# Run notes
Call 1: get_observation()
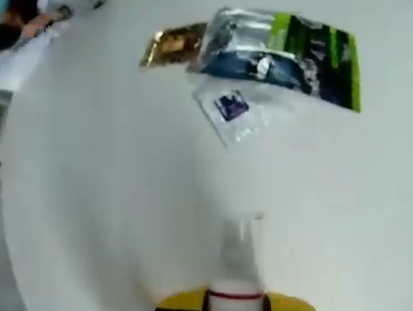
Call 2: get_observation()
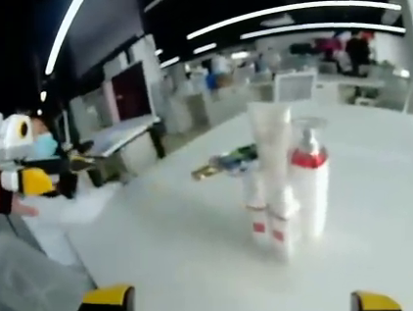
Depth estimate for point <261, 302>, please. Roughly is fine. It's about 19cm away.
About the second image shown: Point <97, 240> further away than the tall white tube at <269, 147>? yes
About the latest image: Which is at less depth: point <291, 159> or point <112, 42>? The nearer one is point <291, 159>.
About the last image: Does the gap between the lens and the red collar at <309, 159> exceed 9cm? yes
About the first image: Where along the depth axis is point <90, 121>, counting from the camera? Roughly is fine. Roughly 20cm from the viewpoint.
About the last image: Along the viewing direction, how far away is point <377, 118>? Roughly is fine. About 62cm.
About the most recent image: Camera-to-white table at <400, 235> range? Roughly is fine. Close to 18cm.
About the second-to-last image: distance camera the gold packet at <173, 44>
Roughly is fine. It's roughly 20cm from the lens.
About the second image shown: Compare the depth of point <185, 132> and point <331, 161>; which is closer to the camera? Point <331, 161> is nearer the lens.
